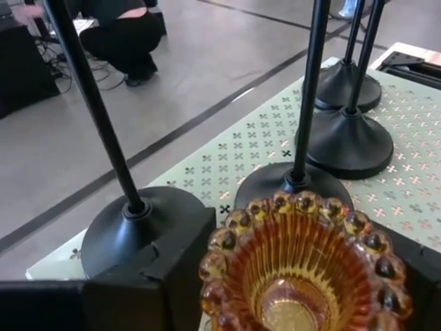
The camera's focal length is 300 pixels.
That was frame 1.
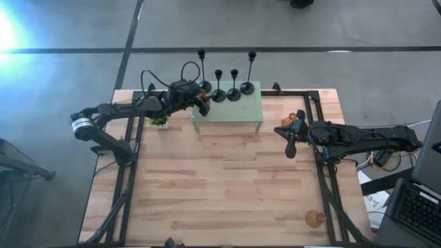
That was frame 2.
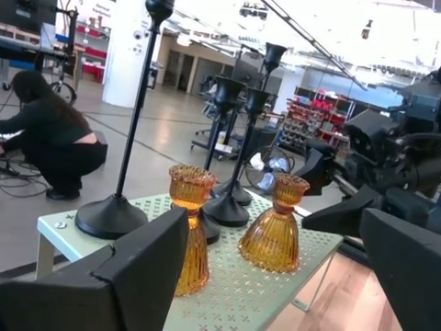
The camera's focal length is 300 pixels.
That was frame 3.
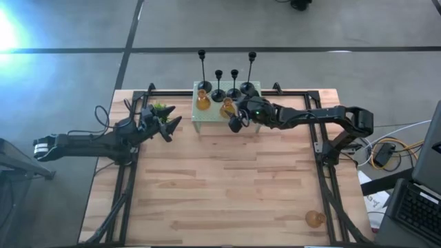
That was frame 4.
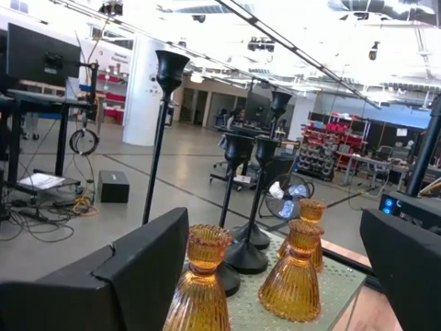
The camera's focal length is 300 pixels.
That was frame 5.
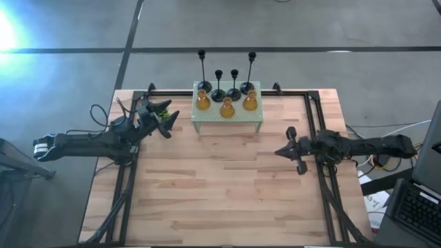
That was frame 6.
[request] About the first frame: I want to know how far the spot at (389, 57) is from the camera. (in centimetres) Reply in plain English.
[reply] Judging by eye, the spot at (389, 57) is 54 centimeters from the camera.
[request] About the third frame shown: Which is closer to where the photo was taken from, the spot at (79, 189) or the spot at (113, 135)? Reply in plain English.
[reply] Depth-wise, of the spot at (79, 189) and the spot at (113, 135), the nearer is the spot at (79, 189).
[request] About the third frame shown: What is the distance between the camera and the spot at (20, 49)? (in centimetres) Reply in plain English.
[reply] The distance between the camera and the spot at (20, 49) comes out to 265 centimeters.
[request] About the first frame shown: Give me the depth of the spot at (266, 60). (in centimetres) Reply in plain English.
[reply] Measured from the camera, the spot at (266, 60) is 242 centimeters away.
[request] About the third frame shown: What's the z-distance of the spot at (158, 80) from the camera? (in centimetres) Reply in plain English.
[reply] Judging by eye, the spot at (158, 80) is 600 centimeters from the camera.
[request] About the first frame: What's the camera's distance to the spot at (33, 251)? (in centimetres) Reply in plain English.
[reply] The camera sees the spot at (33, 251) at a depth of 134 centimeters.
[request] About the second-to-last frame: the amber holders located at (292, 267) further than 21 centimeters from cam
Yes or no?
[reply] Yes.
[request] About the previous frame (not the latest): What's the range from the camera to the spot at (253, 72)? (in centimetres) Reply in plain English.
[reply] The distance between the lens and the spot at (253, 72) is 562 centimeters.
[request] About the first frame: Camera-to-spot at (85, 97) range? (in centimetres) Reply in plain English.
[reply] Seen from the camera, the spot at (85, 97) lies at a depth of 10 centimeters.
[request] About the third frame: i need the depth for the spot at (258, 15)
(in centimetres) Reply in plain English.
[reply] The spot at (258, 15) appears at a camera distance of 518 centimeters.
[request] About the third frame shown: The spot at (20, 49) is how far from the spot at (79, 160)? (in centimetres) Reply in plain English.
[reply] The distance of the spot at (79, 160) from the spot at (20, 49) is about 119 centimeters.
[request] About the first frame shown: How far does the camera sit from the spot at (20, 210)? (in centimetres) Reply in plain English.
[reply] The camera is separated from the spot at (20, 210) by 152 centimeters.
